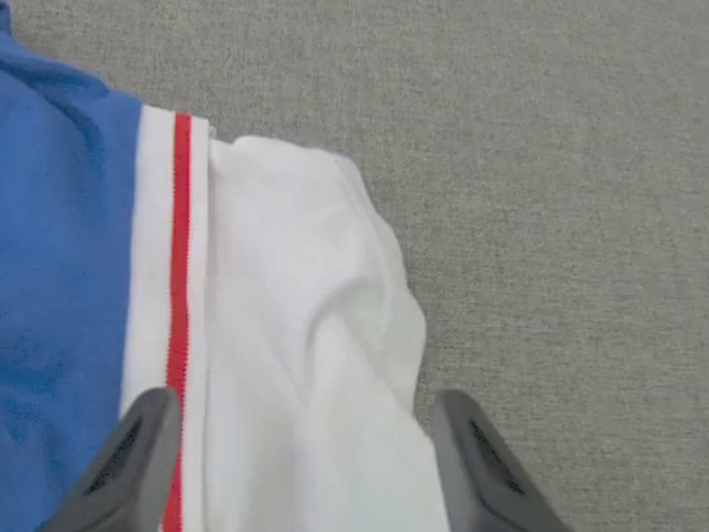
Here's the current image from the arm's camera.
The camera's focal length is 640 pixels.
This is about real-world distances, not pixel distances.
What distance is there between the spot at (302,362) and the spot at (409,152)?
0.095 meters.
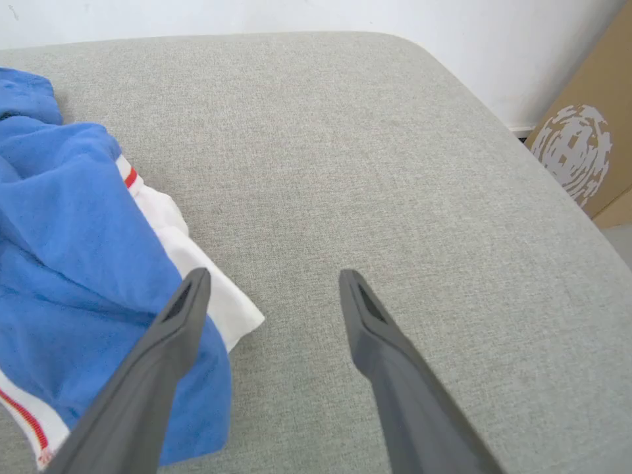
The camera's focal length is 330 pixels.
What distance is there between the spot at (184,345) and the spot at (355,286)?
0.051 meters.
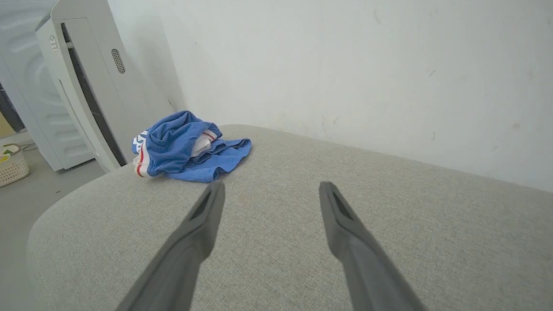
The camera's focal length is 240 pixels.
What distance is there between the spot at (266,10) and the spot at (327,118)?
0.334 meters.
